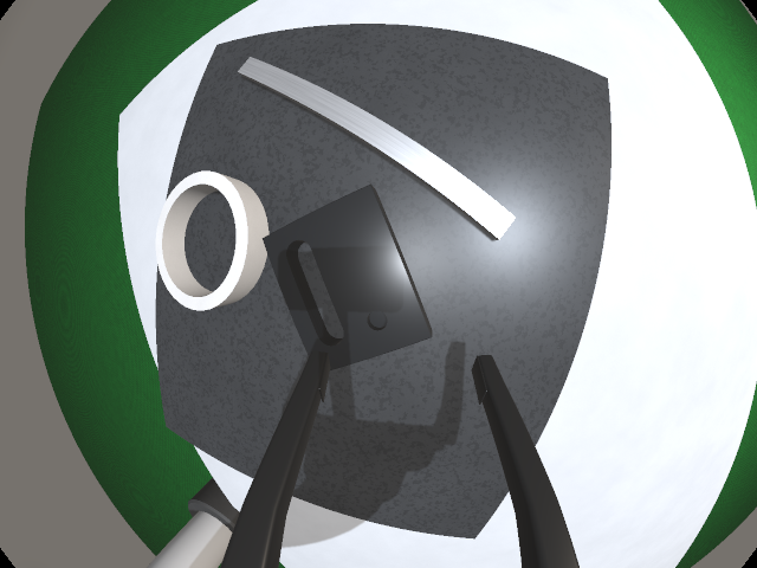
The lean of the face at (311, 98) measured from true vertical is 89°.
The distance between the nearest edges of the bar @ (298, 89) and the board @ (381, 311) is 2 centimeters.
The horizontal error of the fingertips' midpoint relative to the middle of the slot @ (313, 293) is 6 centimeters.
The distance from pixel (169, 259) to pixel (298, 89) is 15 centimeters.
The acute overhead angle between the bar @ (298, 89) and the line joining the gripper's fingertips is 36°.
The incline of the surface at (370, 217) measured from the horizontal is 0°.
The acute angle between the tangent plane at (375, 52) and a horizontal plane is 0°.
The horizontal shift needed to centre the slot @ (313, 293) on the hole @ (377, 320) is 4 centimeters.
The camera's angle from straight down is 12°.
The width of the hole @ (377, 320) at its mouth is 1 centimeter.
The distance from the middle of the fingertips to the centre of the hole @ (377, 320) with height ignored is 2 centimeters.
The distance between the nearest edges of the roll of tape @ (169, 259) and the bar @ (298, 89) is 7 centimeters.
